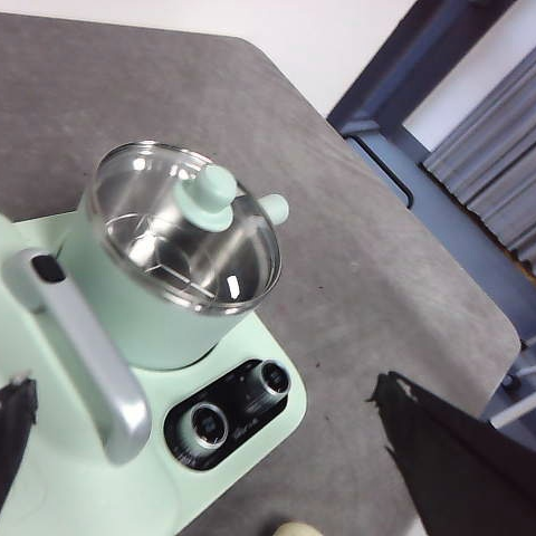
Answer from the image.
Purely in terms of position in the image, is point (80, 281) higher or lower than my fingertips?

In the image, point (80, 281) appears higher than the fingertips.

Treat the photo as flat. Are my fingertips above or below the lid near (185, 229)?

In the photo, the fingertips are below the lid near (185, 229).

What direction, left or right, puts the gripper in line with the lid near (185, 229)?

Left for the lid near (185, 229).

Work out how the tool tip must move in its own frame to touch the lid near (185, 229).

It's 1.8 cm left, 3.4 cm down and 25.8 cm forward.

